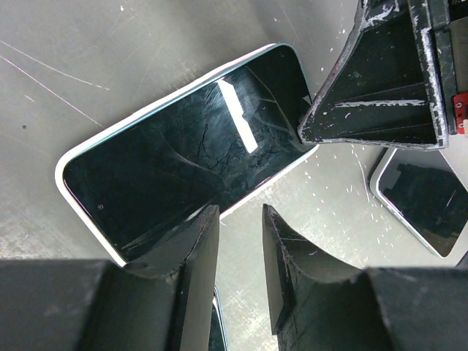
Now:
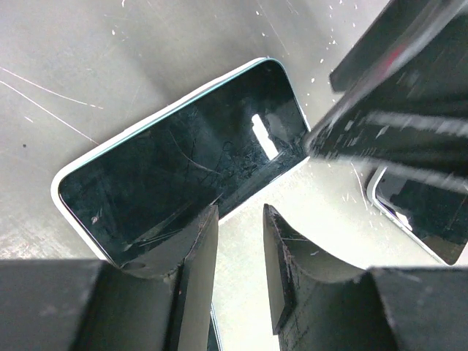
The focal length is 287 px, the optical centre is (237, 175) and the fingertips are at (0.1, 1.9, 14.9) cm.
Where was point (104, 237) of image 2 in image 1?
[110, 225]
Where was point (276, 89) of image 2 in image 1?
[287, 76]
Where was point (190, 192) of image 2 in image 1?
[200, 179]
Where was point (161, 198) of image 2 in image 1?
[170, 186]
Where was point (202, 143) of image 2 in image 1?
[214, 129]
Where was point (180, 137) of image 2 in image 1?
[192, 122]
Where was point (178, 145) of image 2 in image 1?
[188, 130]
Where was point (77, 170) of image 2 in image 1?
[83, 154]
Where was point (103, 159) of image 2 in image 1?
[111, 143]
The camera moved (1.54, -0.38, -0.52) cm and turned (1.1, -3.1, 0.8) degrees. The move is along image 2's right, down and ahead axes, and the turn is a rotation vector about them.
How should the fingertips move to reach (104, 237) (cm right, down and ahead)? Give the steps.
Match in image 1: (110, 225)
Lens distortion: small
Corrected for the turn = (110, 225) rotated by (-1.1, 3.1, -0.8) degrees = (128, 231)
Disparity in x = 128 - 104 = 24 px
Pixels from centre = 128 - 237 = -109 px
Depth = (focal length * move right - pixels from centre * move ahead) / disparity = (287 * 1.54 - (-109) * (-0.52)) / 24 = (441.98 - 56.68) / 24 = 385.3 / 24 = 16.1 cm
Right of the camera = (x - centre x) * depth / focal length = (104 - 237) * 16.1 / 287 = -7.5 cm
Down from the camera = (y - centre y) * depth / focal length = (237 - 175) * 16.1 / 287 = 3.5 cm
From the fingertips = (right, down, depth) - fingertips = (-7.5, 3.5, 16.1) - (0.1, 1.9, 14.9) = (-7.6, 1.6, 1.2) cm
Would closing now pinch that exact spot? no
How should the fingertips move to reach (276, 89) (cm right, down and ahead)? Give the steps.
Match in image 1: (287, 76)
Lens distortion: small
Corrected for the turn = (287, 76) rotated by (-1.1, 3.1, -0.8) degrees = (301, 80)
Disparity in x = 301 - 276 = 25 px
Pixels from centre = 301 - 237 = 64 px
Depth = (focal length * move right - pixels from centre * move ahead) / disparity = (287 * 1.54 - 64 * (-0.52)) / 25 = (441.98 - (-33.28)) / 25 = 475.26 / 25 = 19.0 cm
Right of the camera = (x - centre x) * depth / focal length = (276 - 237) * 19.0 / 287 = 2.6 cm
Down from the camera = (y - centre y) * depth / focal length = (89 - 175) * 19.0 / 287 = -5.7 cm
From the fingertips = (right, down, depth) - fingertips = (2.6, -5.7, 19.0) - (0.1, 1.9, 14.9) = (2.5, -7.6, 4.1) cm
Would closing now pinch that exact spot? no
